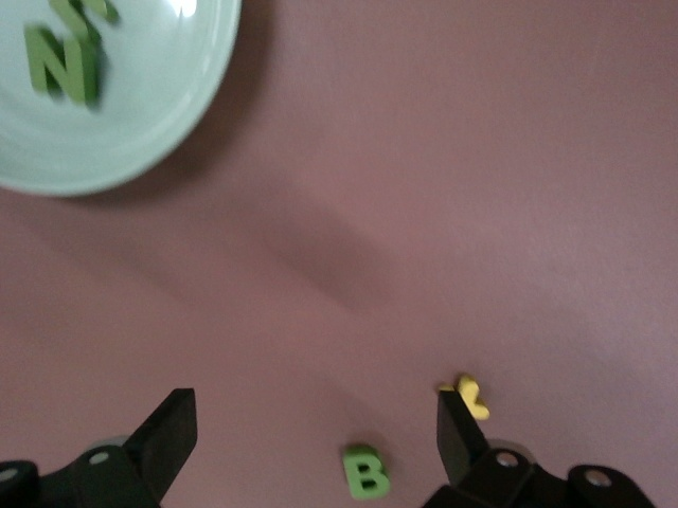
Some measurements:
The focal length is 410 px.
Measured at the fingertips, my distance to the green letter at (x=366, y=473) is 11.2 centimeters.
